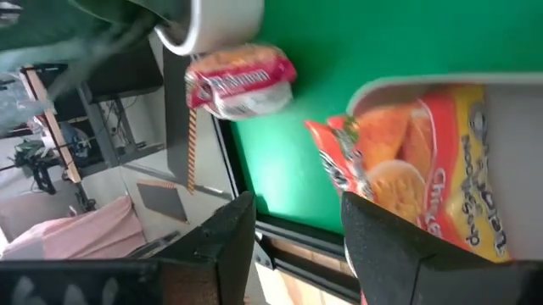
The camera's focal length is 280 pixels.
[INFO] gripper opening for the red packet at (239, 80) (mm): 62
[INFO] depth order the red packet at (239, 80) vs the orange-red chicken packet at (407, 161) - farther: red packet
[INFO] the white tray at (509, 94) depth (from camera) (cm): 16.3
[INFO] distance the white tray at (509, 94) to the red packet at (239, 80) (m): 0.180
